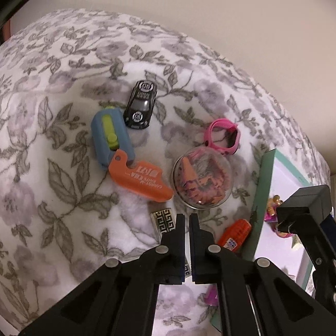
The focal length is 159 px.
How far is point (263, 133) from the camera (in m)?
0.28
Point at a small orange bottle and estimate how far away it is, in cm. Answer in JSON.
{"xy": [237, 232], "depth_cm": 18.2}
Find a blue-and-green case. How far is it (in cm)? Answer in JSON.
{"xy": [110, 137], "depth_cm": 15.1}
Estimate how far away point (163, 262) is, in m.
0.08
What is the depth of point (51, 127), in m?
0.14
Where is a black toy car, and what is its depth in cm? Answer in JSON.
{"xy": [140, 104], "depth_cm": 16.8}
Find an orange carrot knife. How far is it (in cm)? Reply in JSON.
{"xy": [141, 181], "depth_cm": 14.9}
